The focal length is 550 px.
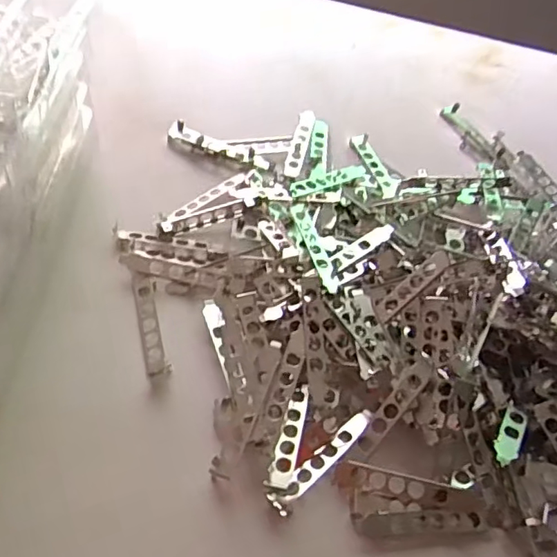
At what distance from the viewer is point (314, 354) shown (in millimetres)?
493

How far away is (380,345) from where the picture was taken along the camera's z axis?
489mm

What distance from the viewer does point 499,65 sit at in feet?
2.634

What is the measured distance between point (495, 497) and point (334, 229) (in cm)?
28.4

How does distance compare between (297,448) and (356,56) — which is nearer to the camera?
(297,448)

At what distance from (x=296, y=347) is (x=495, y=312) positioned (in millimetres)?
182

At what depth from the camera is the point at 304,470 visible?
44.9 centimetres

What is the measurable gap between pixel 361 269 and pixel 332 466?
0.180 m

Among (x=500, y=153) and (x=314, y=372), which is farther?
(x=500, y=153)

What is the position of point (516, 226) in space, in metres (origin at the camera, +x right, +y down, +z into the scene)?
(0.261, -0.057, 0.602)

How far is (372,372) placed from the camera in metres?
0.465

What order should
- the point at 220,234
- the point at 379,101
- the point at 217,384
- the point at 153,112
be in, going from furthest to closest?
the point at 379,101 → the point at 153,112 → the point at 220,234 → the point at 217,384

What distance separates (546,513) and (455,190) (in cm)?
33.2

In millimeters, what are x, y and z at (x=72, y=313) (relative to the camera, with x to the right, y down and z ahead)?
(-187, 32, 499)

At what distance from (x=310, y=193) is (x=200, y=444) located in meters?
0.281

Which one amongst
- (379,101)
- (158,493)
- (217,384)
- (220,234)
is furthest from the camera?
(379,101)

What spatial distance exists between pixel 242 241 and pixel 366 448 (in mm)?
235

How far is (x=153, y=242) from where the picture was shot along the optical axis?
1.813 feet

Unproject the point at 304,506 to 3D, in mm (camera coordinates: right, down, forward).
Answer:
(20, 181, 434)

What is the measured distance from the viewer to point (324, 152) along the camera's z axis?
25.90 inches

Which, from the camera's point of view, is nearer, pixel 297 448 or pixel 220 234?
pixel 297 448

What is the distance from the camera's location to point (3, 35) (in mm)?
469

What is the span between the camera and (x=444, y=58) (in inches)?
31.11
